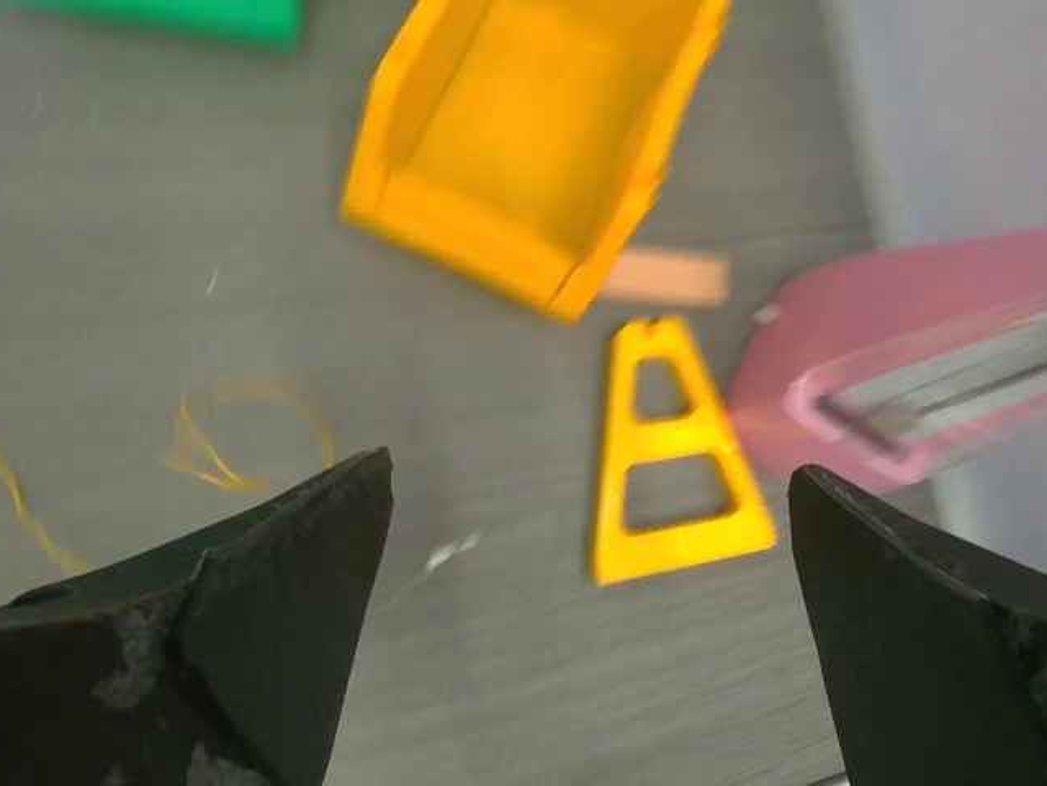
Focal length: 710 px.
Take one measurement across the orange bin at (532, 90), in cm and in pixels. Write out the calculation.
Real size ≈ 12.3 cm
Opposite edges: (386, 55), (665, 168)
Size in the image = √((665 - 386)² + (168 - 55)²) = 301 px
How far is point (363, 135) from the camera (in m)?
0.294
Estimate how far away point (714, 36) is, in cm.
33.0
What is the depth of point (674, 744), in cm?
34.9
